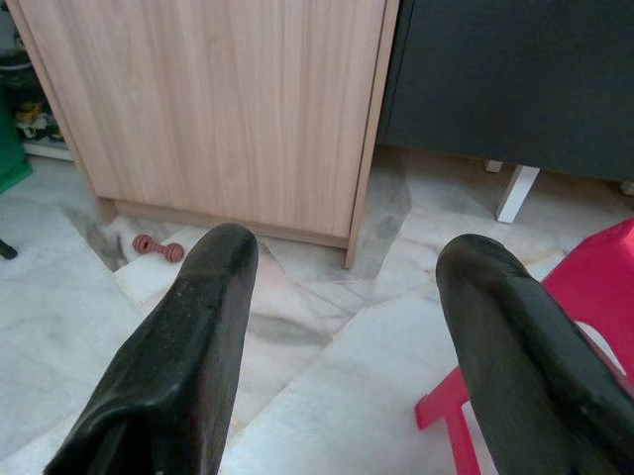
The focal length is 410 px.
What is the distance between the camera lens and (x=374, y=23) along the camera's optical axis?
531 mm

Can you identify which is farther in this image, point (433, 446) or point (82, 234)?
point (82, 234)

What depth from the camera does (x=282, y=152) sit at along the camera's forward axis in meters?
0.691

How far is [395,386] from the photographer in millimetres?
669

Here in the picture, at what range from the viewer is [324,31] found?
54.8cm

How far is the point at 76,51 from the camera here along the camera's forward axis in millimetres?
627

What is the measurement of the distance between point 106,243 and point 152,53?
432 millimetres

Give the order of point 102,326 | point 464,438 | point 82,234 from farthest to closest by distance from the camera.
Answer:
point 82,234 → point 102,326 → point 464,438

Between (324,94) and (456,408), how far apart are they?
1.562 ft

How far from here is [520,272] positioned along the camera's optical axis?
8.0cm

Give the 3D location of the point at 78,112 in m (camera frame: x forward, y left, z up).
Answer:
(0.703, 0.423, 0.215)

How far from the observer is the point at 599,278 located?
0.315 metres

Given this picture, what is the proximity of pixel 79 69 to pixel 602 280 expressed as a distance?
0.757m

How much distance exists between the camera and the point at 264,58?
1.924 feet

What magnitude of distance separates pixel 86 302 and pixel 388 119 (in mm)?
670

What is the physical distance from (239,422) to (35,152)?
2.977 ft

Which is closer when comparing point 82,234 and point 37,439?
point 37,439

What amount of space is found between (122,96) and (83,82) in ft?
0.215

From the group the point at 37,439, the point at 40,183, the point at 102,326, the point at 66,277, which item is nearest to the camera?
the point at 37,439

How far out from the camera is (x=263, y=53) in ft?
1.910

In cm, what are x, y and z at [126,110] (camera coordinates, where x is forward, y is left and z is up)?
(68.3, 33.0, 21.3)

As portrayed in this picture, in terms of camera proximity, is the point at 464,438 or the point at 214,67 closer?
the point at 464,438

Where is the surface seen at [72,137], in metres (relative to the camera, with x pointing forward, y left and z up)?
(0.742, 0.457, 0.182)
